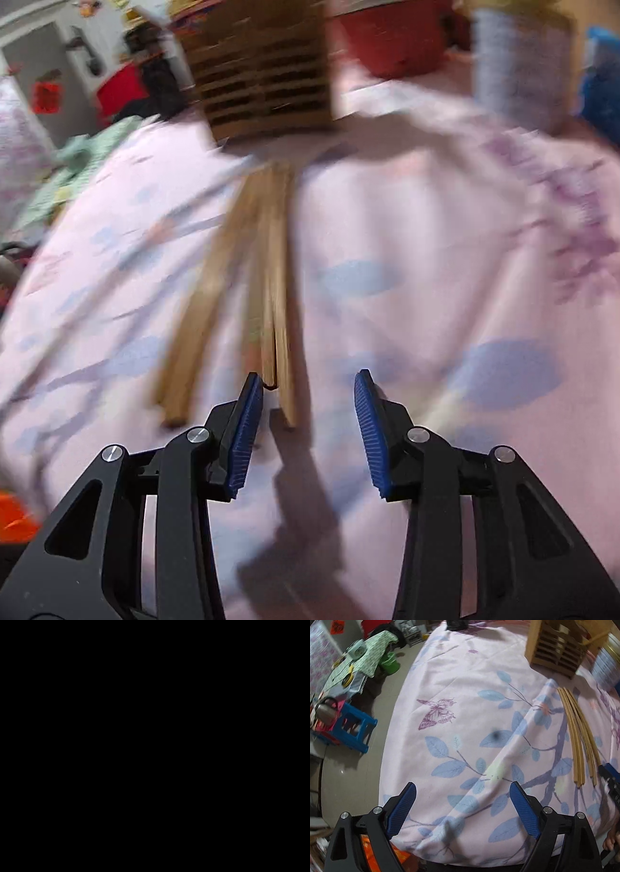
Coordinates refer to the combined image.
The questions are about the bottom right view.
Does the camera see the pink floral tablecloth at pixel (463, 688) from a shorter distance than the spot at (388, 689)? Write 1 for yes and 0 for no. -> 1
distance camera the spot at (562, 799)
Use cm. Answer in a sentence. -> The spot at (562, 799) is at a depth of 15.3 centimetres.
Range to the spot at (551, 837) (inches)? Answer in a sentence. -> Along the camera's viewing axis, the spot at (551, 837) is 1.8 inches out.
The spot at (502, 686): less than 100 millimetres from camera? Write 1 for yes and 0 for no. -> 0
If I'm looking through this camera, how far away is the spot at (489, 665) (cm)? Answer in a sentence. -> The spot at (489, 665) sits 24.6 centimetres from the camera.
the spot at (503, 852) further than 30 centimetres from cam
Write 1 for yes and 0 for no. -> 0
